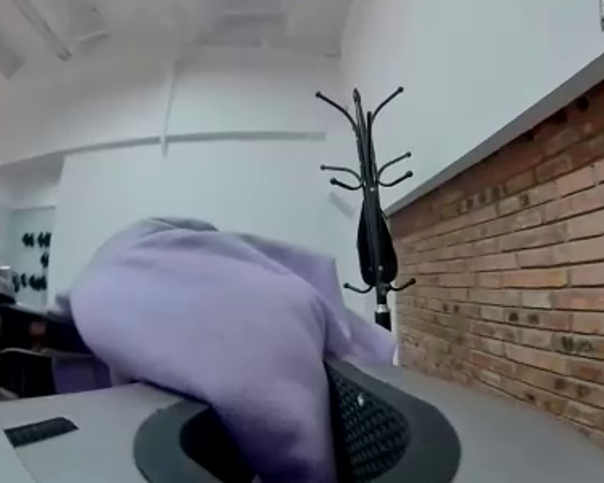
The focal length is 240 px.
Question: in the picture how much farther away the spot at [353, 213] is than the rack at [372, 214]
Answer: Roughly 2.8 ft

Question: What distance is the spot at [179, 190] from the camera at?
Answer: Roughly 5.1 ft

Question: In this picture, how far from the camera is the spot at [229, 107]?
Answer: Roughly 5.4 ft

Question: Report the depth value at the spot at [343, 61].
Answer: Roughly 5.7 ft

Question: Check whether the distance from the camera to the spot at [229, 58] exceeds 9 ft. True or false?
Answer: False

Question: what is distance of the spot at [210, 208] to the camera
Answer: Roughly 5.2 ft

